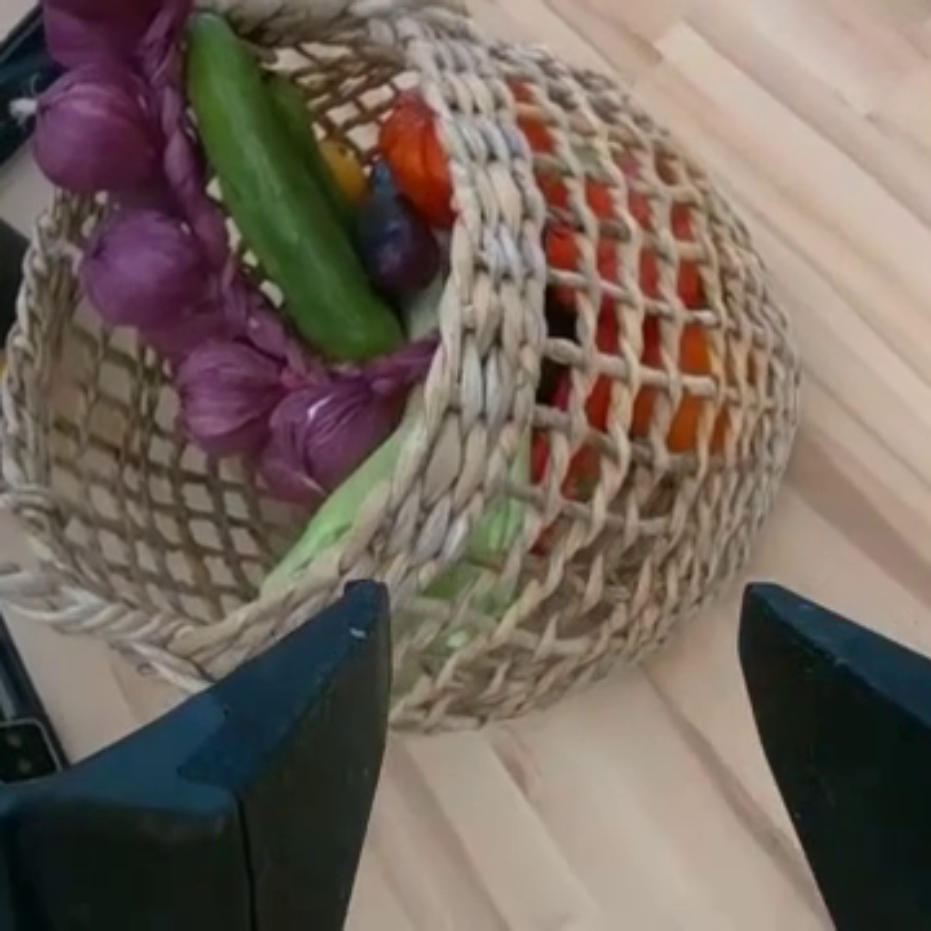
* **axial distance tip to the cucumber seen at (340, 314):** 26.0 centimetres.
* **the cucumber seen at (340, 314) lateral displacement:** Left by 7.7 centimetres.
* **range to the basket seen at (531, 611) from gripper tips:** 16.7 centimetres.
